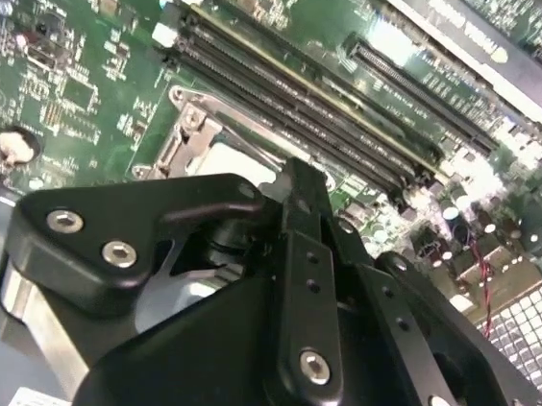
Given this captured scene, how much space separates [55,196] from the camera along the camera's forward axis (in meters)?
0.08

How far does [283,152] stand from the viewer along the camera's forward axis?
0.688ft

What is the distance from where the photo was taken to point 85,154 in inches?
8.78

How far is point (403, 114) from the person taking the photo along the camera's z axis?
0.19 m

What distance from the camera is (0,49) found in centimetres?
19.1

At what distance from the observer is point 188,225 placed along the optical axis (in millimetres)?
96

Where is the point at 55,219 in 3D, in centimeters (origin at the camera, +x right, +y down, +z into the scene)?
(-4.1, 0.3, 7.3)

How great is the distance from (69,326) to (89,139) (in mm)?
174

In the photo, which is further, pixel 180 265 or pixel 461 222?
pixel 461 222

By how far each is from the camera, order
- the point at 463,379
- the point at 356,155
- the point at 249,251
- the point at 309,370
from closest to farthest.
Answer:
the point at 309,370 < the point at 463,379 < the point at 249,251 < the point at 356,155

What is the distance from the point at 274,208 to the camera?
0.12 metres

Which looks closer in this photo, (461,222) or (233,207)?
(233,207)

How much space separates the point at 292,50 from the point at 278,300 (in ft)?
0.43

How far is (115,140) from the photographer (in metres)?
0.22

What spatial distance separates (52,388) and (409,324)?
7.19 inches

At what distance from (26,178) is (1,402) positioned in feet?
0.42

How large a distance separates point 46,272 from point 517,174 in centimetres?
22.6

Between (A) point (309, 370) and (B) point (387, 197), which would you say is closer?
(A) point (309, 370)

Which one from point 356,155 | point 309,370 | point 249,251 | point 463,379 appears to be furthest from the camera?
point 356,155

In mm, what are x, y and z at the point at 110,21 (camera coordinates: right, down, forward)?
(-76, -86, 179)

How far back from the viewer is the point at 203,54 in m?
0.18

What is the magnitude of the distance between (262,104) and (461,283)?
0.536 feet

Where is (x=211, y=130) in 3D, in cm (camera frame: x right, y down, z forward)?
(-3.1, -3.8, 19.9)
